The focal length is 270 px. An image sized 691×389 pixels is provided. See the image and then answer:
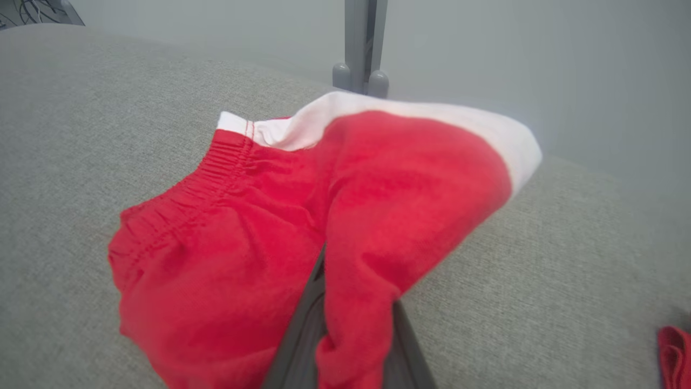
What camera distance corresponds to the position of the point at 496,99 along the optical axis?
0.421 metres

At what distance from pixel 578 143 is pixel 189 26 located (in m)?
0.824

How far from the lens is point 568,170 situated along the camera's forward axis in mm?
196

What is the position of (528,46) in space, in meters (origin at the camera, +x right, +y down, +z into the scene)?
(0.248, -0.229, 0.354)

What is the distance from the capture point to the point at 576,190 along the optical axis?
18.1 cm

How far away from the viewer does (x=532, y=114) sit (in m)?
0.409

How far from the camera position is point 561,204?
0.563 ft

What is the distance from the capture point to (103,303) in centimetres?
13.1

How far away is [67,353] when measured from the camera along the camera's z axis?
4.61 inches

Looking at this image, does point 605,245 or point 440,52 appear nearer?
point 605,245

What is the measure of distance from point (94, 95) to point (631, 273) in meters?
0.468

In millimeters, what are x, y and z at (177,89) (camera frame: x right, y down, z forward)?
(-166, -122, 258)

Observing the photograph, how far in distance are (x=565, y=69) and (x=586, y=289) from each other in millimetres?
364

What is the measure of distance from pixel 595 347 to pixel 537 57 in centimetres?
39.5

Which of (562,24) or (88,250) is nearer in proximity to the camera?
(88,250)

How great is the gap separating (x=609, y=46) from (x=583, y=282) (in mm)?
360

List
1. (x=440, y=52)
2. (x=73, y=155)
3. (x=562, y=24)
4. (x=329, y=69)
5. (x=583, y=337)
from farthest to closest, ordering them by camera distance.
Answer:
1. (x=329, y=69)
2. (x=440, y=52)
3. (x=562, y=24)
4. (x=73, y=155)
5. (x=583, y=337)

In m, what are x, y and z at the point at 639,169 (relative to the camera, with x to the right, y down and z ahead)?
(0.442, -0.067, 0.381)

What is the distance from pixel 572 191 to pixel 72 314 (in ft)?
1.006

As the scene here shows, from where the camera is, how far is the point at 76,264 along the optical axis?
0.145 m

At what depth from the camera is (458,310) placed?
12.8 cm

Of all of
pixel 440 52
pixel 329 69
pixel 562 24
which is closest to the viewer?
pixel 562 24

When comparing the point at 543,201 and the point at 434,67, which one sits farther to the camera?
the point at 434,67
